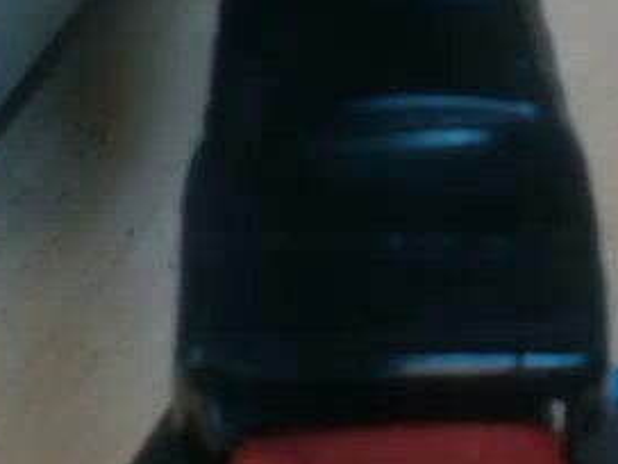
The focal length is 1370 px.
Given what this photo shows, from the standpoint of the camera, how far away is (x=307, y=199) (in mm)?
86

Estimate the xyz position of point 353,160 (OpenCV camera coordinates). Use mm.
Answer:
(3, -5, 87)

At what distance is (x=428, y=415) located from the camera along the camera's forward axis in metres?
0.084

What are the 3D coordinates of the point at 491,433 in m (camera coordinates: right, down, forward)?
(0.011, 0.012, 0.084)

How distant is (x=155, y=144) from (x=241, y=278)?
16.4cm

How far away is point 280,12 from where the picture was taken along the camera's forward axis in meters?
0.092

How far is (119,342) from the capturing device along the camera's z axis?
238 millimetres

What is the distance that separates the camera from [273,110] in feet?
0.290

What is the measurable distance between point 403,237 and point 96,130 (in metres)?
0.168

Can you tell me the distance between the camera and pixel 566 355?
8.4 cm

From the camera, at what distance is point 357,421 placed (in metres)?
0.083

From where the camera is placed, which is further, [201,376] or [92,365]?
[92,365]

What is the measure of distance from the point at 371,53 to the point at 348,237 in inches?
0.52

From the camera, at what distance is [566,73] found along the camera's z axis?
0.253 metres

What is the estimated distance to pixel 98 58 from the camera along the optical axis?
0.249 meters

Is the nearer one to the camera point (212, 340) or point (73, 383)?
point (212, 340)

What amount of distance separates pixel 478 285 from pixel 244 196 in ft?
0.051

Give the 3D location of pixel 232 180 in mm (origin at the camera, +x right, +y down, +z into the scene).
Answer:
(-5, -3, 87)

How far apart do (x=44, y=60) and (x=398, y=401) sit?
17.8 centimetres

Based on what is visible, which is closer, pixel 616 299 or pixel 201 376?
pixel 201 376
